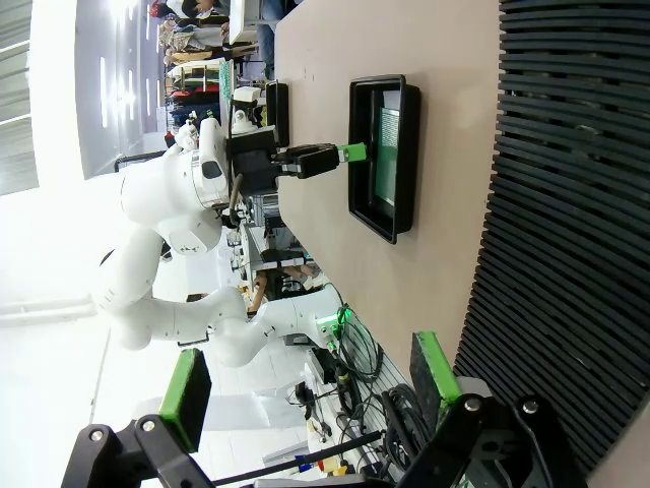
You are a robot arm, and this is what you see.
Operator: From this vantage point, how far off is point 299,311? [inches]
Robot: 42.5 inches
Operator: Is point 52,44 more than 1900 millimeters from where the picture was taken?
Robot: yes
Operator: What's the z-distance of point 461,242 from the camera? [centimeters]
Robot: 34.2 centimeters
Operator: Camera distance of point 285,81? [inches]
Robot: 34.6 inches
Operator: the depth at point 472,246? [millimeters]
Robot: 326 millimeters
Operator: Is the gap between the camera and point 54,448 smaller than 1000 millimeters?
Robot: no
